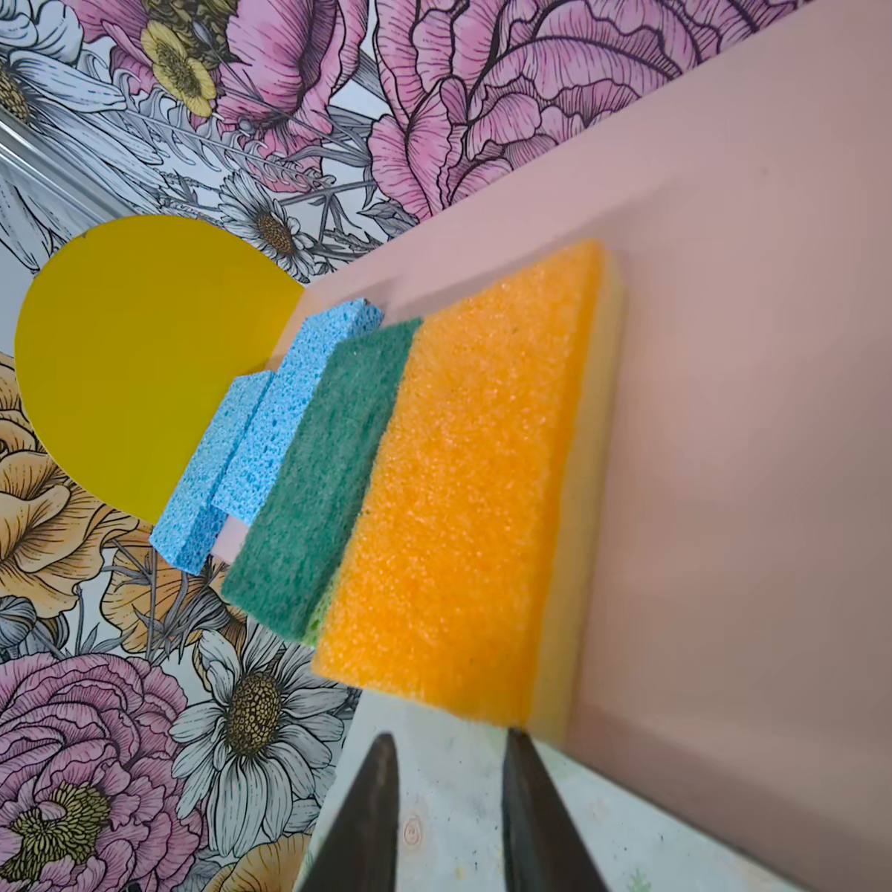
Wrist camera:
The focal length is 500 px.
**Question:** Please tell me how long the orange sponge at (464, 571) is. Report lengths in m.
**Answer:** Roughly 0.112 m.

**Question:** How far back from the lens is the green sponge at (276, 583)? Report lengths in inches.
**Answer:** Maybe 6.9 in.

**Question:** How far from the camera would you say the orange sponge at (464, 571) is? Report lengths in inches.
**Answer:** 4.5 in.

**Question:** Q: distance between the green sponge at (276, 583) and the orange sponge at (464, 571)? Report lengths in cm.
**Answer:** My estimate is 9.0 cm.

